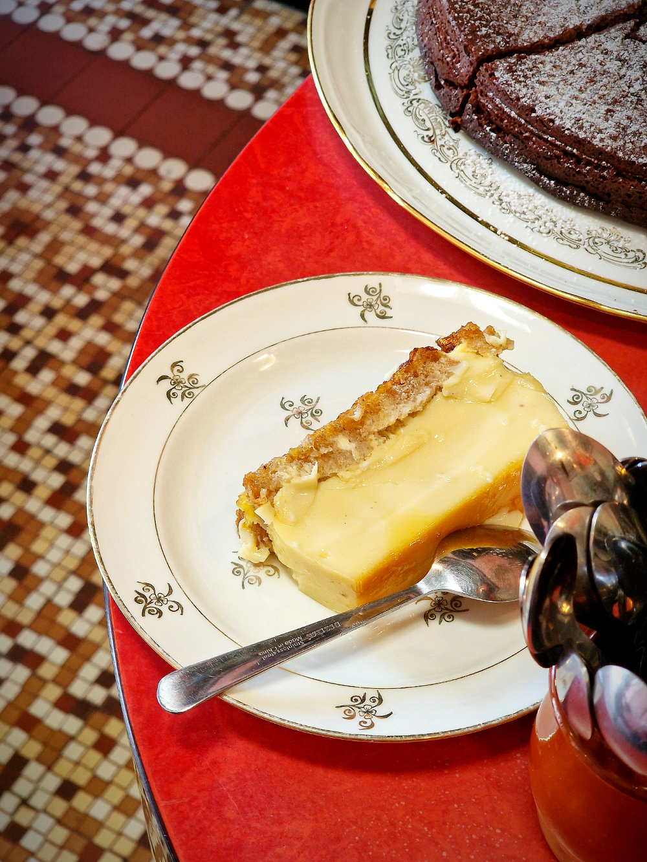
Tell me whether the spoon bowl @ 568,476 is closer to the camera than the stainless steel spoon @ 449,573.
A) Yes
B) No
A
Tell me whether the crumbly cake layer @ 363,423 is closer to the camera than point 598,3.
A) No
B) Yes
B
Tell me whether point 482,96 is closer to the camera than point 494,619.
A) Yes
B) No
B
